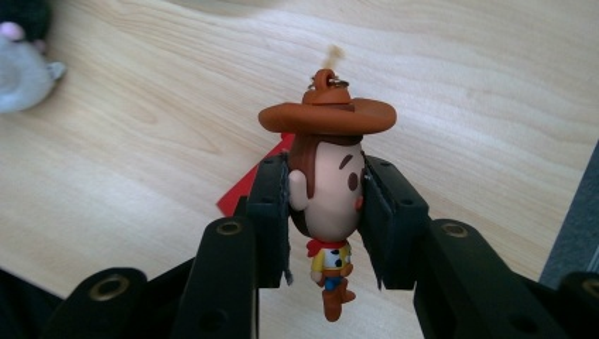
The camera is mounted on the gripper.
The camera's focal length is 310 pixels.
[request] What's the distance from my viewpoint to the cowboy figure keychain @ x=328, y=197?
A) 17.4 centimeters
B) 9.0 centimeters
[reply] B) 9.0 centimeters
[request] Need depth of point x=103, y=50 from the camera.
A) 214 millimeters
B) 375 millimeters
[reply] A) 214 millimeters
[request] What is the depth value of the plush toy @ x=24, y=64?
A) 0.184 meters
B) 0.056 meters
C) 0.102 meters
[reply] A) 0.184 meters
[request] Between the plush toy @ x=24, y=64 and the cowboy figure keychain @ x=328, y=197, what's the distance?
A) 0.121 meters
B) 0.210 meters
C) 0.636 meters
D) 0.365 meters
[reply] B) 0.210 meters
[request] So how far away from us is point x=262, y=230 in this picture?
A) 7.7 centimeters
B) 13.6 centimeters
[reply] A) 7.7 centimeters
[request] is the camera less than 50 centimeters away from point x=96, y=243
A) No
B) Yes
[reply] B) Yes
